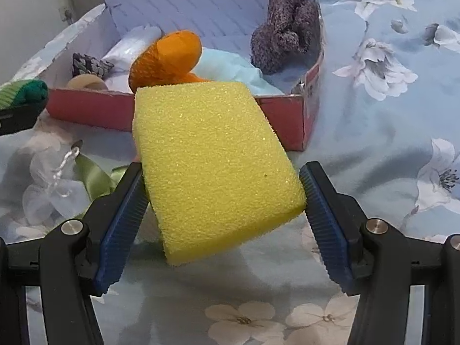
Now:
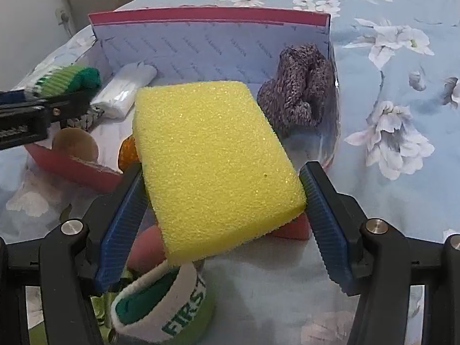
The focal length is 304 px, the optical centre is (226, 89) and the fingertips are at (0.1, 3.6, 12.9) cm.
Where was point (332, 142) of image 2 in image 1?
[317, 58]
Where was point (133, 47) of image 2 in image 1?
[139, 11]
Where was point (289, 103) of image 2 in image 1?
[277, 30]
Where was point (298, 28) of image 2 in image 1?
out of view
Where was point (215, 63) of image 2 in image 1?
[212, 17]
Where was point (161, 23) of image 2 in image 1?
out of view
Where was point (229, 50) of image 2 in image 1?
[226, 4]
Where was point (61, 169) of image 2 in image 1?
[73, 111]
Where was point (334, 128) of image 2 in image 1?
[320, 51]
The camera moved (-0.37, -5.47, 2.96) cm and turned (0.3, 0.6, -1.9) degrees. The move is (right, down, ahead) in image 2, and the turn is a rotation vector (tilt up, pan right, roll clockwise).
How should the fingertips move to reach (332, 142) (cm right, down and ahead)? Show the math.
Same point in image 1: (317, 58)
Lens distortion: small
With the camera's turn undone = (317, 58) rotated by (-0.3, -0.6, 1.9) degrees = (314, 63)
Disparity in y = 63 - 142 = -79 px
Pixels from centre = 63 - 89 = -26 px
Depth = (focal length · move down - pixels from centre · move ahead) / disparity = (304 · (-5.47) - (-26) · 2.96) / (-79) = (-1662.88 - (-76.96)) / (-79) = -1585.92 / (-79) = 20.1 cm
Right of the camera ≈ 7.4 cm
Down from the camera ≈ 3.7 cm
From the fingertips = (right, down, depth) - fingertips = (7.4, 3.7, 20.1) - (0.1, 3.6, 12.9) = (7.3, 0.1, 7.2) cm
Would closing now pinch that exact spot? no
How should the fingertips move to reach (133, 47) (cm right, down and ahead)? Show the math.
Same point in image 1: (139, 11)
Lens distortion: too large to triangulate
Estimated depth ≈ 34.5 cm
Right of the camera ≈ -11.0 cm
Down from the camera ≈ -4.9 cm
From the fingertips = (right, down, depth) - fingertips = (-11.0, -4.9, 34.5) - (0.1, 3.6, 12.9) = (-11.1, -8.5, 21.6) cm
Would closing now pinch that exact spot? no
